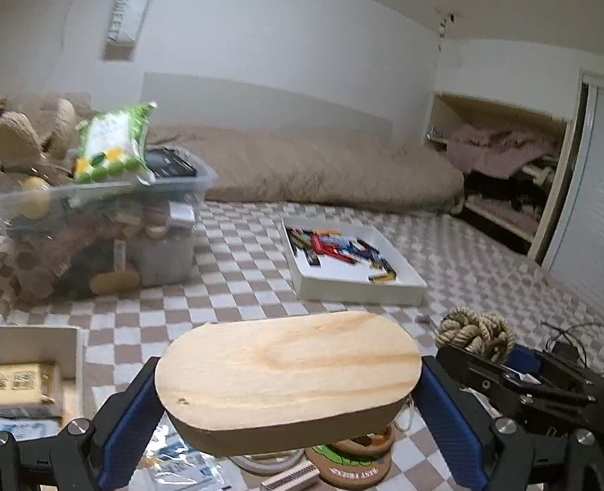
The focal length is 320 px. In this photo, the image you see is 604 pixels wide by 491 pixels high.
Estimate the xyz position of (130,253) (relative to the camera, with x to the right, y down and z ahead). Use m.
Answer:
(-0.278, 0.009, 0.462)

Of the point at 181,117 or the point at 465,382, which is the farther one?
the point at 181,117

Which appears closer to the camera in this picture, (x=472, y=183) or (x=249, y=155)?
(x=249, y=155)

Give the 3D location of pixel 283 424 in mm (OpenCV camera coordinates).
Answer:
(-5, 50, 79)

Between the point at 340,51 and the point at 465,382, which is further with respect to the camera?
the point at 340,51

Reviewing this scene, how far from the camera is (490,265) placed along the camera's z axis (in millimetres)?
942

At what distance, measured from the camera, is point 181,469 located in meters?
0.221

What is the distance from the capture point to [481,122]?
1464 mm

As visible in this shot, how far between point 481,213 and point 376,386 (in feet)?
4.851

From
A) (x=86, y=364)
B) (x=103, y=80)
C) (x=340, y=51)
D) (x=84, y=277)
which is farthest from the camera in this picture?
(x=340, y=51)

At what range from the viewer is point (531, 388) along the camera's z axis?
0.394ft

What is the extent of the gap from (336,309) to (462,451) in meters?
0.498

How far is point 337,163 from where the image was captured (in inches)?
43.08

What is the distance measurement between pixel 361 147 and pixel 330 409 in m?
1.312

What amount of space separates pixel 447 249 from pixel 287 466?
2.976 ft

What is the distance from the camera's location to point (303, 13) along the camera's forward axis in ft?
3.592

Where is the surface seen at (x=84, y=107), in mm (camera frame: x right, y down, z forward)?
(-769, -520, 865)

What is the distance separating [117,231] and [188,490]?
0.378 m

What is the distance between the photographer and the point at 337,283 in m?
0.565

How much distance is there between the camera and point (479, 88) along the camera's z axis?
122.6 centimetres

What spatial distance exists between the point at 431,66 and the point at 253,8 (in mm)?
989

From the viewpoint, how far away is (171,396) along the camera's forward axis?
8.2 centimetres

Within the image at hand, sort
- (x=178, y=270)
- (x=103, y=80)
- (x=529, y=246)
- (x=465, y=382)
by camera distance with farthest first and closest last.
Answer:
(x=529, y=246), (x=103, y=80), (x=178, y=270), (x=465, y=382)
